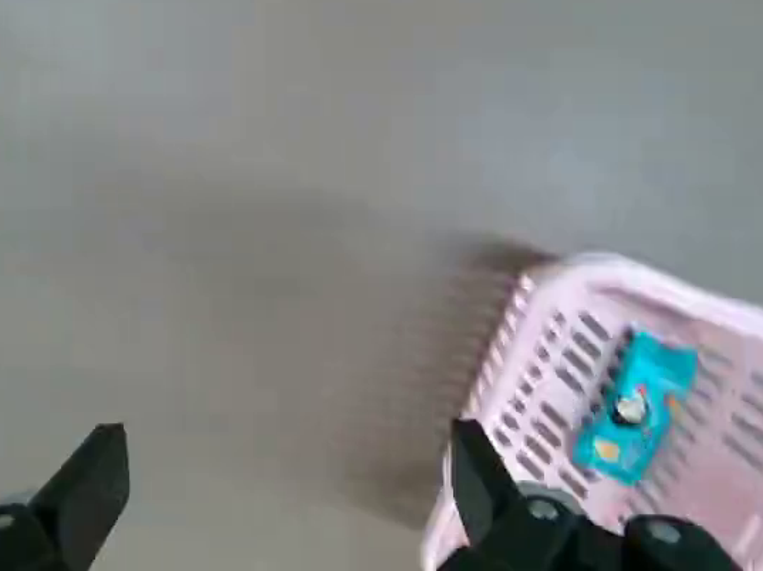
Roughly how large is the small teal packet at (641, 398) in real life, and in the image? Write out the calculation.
True size ~ 12.4 cm
Edges: (602, 472), (669, 347)
Apparent size = sqrt((669 - 602)**2 + (472 - 347)**2) = 142 px
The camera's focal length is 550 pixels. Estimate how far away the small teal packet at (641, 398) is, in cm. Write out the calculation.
Distance from the camera = focal length * true size / apparent size = 550 * 12.4 / 142 = 48.0 cm
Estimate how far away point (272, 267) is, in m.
0.53
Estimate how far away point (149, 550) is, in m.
0.58
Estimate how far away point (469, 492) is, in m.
0.12
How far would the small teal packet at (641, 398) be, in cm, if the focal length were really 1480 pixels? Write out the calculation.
Distance from the camera = focal length * true size / apparent size = 1480 * 12.4 / 142 = 129.2 cm
